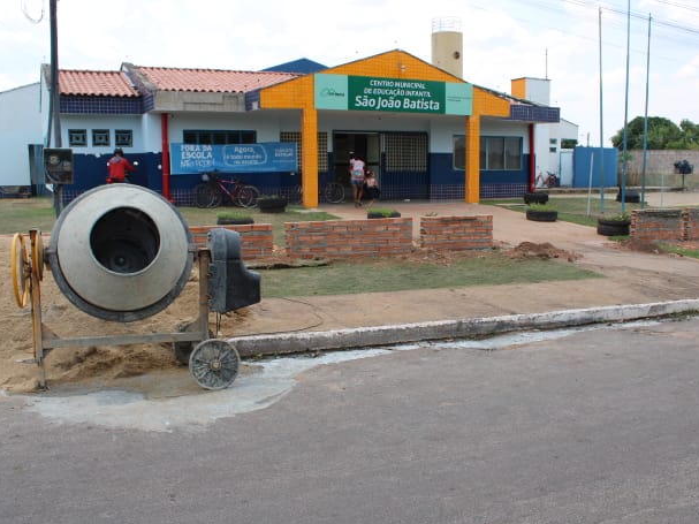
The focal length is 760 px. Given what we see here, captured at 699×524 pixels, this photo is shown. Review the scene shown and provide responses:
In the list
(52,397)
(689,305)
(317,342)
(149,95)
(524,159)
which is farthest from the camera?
(524,159)

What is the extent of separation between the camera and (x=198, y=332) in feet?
22.0

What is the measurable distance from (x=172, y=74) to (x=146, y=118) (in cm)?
418

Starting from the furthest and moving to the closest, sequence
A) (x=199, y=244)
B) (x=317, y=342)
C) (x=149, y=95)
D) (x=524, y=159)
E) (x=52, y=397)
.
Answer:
(x=524, y=159) > (x=149, y=95) > (x=199, y=244) > (x=317, y=342) > (x=52, y=397)

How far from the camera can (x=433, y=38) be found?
3910 centimetres

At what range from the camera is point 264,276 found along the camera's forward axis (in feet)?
36.9

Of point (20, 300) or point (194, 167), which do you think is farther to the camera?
point (194, 167)

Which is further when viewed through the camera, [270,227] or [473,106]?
[473,106]

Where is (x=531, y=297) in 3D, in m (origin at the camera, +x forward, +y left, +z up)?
(10.23, -2.46, -0.48)

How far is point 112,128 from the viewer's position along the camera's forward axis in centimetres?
2276

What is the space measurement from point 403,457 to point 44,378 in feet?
10.8

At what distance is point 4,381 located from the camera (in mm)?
6680

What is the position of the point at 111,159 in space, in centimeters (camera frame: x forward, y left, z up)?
(2136, 662, 285)

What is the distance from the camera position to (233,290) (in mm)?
6799

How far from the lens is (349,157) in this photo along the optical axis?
25.3 metres

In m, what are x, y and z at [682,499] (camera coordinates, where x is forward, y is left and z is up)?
(4.25, -1.88, -1.34)

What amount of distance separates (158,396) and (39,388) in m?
1.04

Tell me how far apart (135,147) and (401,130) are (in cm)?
857

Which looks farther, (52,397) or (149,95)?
(149,95)

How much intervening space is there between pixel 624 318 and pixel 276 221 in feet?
34.3

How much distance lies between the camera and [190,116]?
2251 centimetres

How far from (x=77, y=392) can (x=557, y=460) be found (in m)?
3.92

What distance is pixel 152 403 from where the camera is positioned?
6065 millimetres
